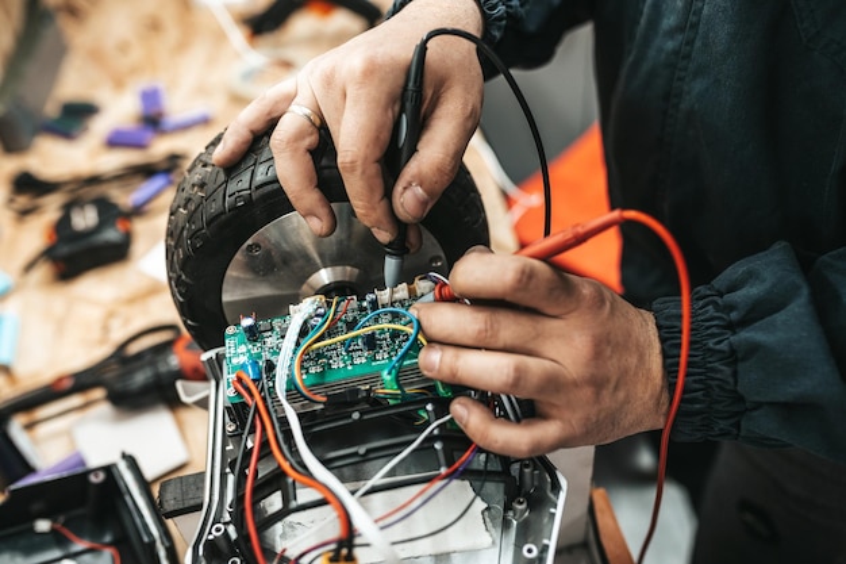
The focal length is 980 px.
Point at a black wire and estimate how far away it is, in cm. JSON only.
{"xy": [522, 106], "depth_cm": 55.1}
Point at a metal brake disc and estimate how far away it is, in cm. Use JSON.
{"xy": [312, 265], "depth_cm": 56.3}
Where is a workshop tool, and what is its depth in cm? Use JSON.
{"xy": [406, 153], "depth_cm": 51.5}
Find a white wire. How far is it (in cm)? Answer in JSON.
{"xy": [377, 476], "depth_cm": 45.0}
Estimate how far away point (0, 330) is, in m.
0.727
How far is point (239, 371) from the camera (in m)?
0.482
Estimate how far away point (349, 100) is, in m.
0.510
